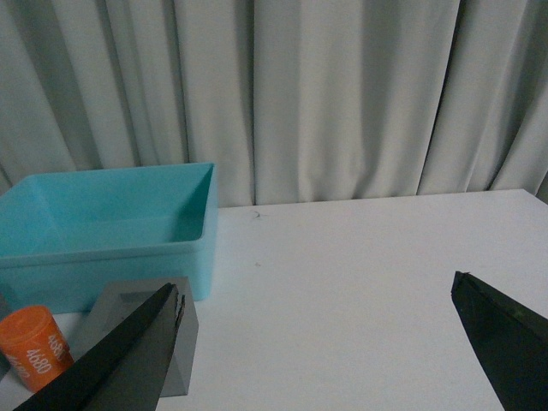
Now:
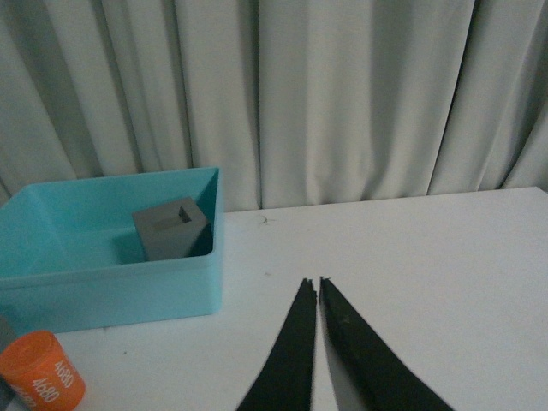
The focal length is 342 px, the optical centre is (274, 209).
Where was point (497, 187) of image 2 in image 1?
[485, 188]
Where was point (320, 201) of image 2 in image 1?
[312, 199]
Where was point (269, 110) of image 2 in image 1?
[262, 107]
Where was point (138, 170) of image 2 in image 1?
[136, 164]
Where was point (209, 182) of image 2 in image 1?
[203, 177]
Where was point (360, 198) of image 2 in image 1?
[352, 196]
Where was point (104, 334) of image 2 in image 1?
hidden
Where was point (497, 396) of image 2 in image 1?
[471, 379]
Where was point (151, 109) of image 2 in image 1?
[150, 104]
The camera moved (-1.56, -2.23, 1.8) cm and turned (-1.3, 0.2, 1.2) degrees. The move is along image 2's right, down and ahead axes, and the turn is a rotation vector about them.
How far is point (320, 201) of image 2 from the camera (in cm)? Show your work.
Match in image 1: (312, 199)
Lens distortion: small
Corrected for the turn = (312, 199) rotated by (1.3, -0.2, -1.2) degrees = (311, 190)
Shift in y = 190 − 201 = -11 px
Pixels from centre = 190 − 209 = -19 px
Depth = (focal length × move down − pixels from centre × move ahead) ÷ shift = (342 × (-2.23) − (-19) × 1.8) ÷ (-11) = (-762.66 − (-34.2)) ÷ (-11) = -728.46 ÷ (-11) = 66.2 cm
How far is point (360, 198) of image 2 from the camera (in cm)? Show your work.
Match in image 1: (352, 196)
Lens distortion: small
Corrected for the turn = (352, 196) rotated by (1.3, -0.2, -1.2) degrees = (350, 187)
Shift in y = 187 − 198 = -11 px
Pixels from centre = 187 − 209 = -22 px
Depth = (focal length × move down − pixels from centre × move ahead) ÷ shift = (342 × (-2.23) − (-22) × 1.8) ÷ (-11) = (-762.66 − (-39.6)) ÷ (-11) = -723.06 ÷ (-11) = 65.7 cm
